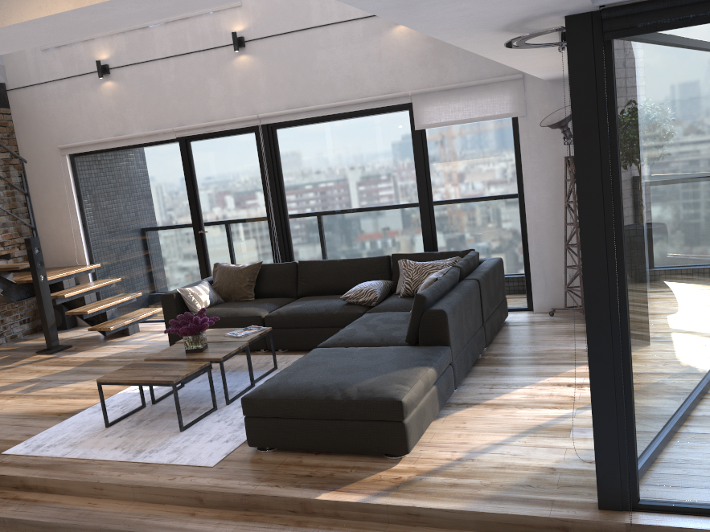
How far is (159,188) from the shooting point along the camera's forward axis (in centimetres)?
800

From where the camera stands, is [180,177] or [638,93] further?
[180,177]

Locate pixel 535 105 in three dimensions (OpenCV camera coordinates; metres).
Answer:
(1.59, -1.41, 6.26)

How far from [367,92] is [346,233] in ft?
4.60

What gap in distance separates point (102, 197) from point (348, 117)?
3220 mm

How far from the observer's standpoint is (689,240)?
9.03ft

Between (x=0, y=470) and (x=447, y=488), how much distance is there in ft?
9.16

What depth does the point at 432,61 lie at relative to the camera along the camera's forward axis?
6.53m

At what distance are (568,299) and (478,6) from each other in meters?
4.55

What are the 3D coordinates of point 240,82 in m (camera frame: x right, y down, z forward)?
(-1.16, -1.86, 7.30)

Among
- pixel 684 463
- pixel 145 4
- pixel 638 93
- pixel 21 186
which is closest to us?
pixel 145 4

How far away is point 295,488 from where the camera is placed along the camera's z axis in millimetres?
3623

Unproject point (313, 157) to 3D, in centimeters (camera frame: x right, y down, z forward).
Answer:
(-42, -109, 725)

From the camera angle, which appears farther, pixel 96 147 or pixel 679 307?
pixel 96 147

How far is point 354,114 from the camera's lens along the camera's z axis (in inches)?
274

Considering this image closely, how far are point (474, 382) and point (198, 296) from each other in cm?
295

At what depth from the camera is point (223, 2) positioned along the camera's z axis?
260cm

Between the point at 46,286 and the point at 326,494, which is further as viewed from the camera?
the point at 46,286

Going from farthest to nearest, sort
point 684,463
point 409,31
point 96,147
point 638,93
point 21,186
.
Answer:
point 96,147
point 21,186
point 409,31
point 684,463
point 638,93

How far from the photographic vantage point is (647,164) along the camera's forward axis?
9.05 feet

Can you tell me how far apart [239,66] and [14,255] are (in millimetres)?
3590

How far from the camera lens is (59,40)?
2906mm

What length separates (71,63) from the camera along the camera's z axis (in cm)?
805
